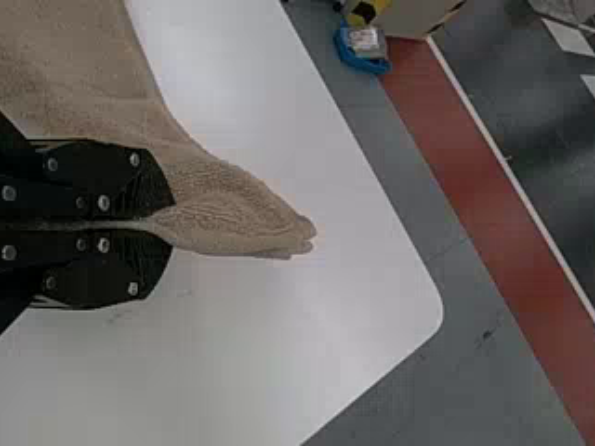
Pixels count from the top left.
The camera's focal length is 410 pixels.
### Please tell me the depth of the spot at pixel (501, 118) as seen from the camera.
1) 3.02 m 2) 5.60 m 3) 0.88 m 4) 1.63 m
1) 3.02 m

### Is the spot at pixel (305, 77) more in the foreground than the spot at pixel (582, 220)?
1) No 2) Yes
2) Yes

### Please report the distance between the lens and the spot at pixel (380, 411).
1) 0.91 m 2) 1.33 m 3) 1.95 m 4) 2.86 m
2) 1.33 m

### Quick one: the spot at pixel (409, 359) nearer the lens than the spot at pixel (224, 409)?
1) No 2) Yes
1) No

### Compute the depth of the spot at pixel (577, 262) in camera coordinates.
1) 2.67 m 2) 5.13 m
1) 2.67 m

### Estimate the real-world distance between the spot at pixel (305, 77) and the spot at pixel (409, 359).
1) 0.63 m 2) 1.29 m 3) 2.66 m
2) 1.29 m

